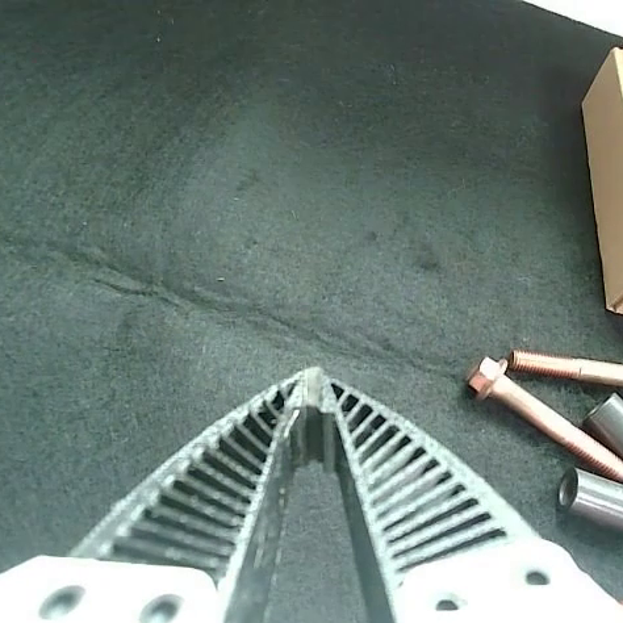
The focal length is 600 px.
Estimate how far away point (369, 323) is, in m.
0.249
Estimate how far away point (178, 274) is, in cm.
24.0
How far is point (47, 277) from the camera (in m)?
0.227
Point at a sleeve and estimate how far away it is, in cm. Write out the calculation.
Pixel: (607, 505)
Opposite edges: (601, 525), (617, 482)
Apparent span = sqrt((617 - 601)^2 + (525 - 482)^2) = 46 px
Real span: about 1.7 cm
Distance from the camera = focal length * real span / apparent span = 600 * 1.7 / 46 = 22.2 cm
